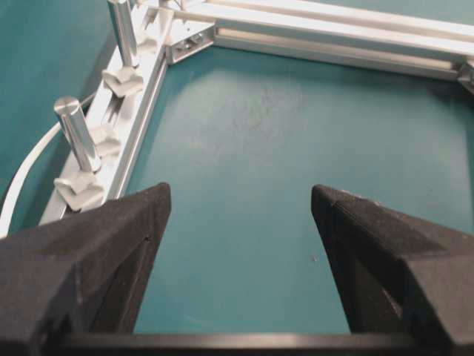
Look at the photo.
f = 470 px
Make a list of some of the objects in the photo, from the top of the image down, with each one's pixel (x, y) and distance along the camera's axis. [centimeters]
1. silver metal cylinder: [120, 10], 26.7 cm
2. metal corner bracket: [297, 29], 33.3 cm
3. aluminum profile frame: [298, 29], 33.3 cm
4. white plastic holder: [124, 81], 29.3 cm
5. silver metal cylinder: [68, 110], 22.2 cm
6. aluminum profile frame: [129, 116], 28.5 cm

